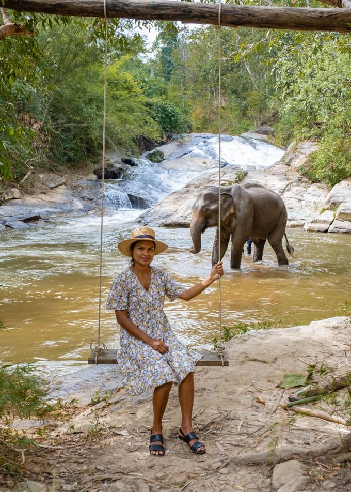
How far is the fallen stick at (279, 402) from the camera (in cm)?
369.3
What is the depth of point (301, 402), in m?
3.596
